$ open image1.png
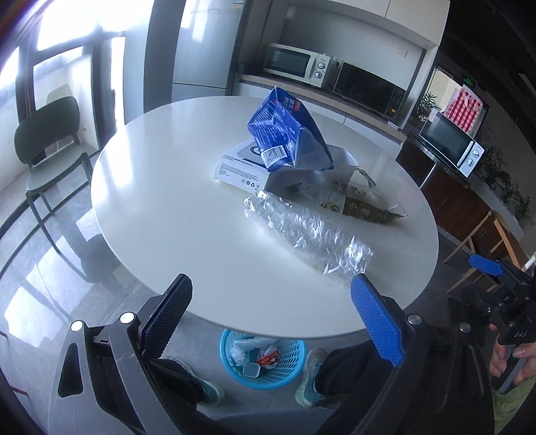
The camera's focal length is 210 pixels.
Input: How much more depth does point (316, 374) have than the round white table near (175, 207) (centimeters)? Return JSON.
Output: {"value_cm": 36.6}
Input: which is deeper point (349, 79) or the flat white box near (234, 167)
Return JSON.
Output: {"value": "point (349, 79)"}
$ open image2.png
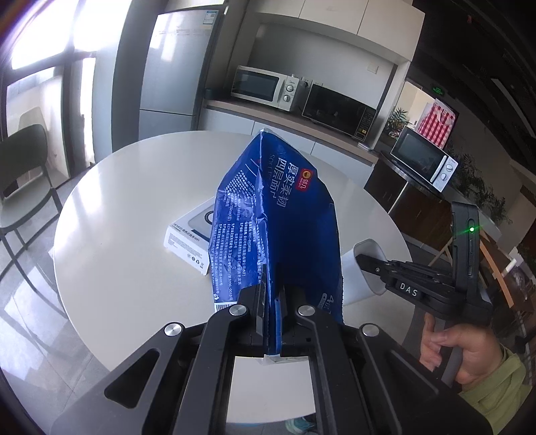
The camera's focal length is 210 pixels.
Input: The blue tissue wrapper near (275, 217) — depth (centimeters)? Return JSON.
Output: {"value_cm": 11.6}
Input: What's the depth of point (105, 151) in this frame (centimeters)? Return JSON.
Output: {"value_cm": 125.2}
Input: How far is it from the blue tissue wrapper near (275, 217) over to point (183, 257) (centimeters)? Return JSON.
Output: {"value_cm": 16.7}
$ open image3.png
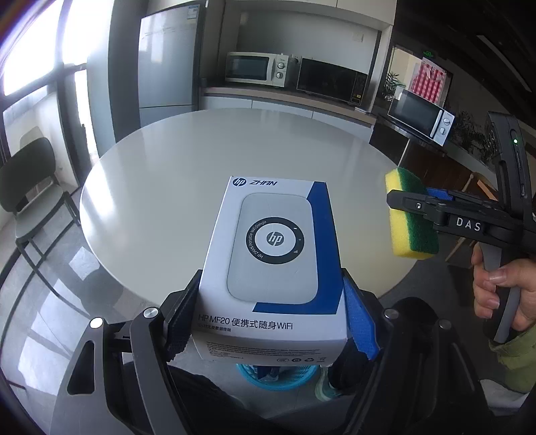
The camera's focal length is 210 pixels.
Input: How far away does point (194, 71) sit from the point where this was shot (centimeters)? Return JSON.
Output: {"value_cm": 100.9}
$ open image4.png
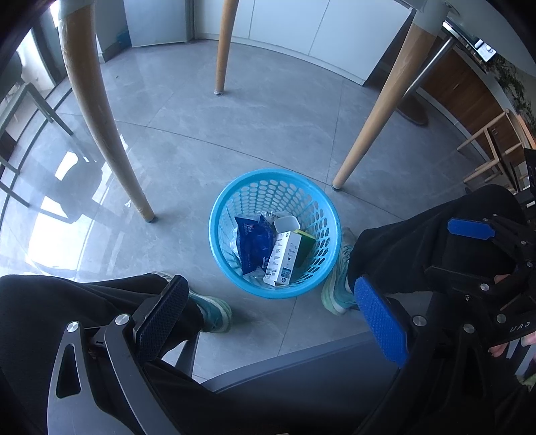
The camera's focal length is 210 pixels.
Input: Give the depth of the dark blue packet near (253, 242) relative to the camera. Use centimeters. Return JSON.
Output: {"value_cm": 49.6}
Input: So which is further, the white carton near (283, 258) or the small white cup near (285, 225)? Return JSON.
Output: {"value": "small white cup"}
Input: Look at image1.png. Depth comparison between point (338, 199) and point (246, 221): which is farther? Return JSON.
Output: {"value": "point (338, 199)"}
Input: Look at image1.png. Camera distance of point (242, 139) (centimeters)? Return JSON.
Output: {"value_cm": 39.2}
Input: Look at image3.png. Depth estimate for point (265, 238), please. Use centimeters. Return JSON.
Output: {"value_cm": 11.8}
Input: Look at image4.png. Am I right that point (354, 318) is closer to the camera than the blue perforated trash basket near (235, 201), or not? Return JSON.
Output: {"value": false}
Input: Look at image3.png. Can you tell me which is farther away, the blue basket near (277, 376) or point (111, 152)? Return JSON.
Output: {"value": "blue basket near (277, 376)"}
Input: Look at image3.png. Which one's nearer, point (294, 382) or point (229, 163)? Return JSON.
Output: {"value": "point (229, 163)"}
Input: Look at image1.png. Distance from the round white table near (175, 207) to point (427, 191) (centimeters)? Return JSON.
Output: {"value_cm": 203.6}
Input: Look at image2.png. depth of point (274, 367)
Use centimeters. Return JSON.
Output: {"value_cm": 17.0}
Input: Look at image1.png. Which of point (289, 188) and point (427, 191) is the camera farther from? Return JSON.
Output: {"value": "point (427, 191)"}
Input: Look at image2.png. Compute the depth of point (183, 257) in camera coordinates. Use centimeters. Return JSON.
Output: {"value_cm": 23.5}
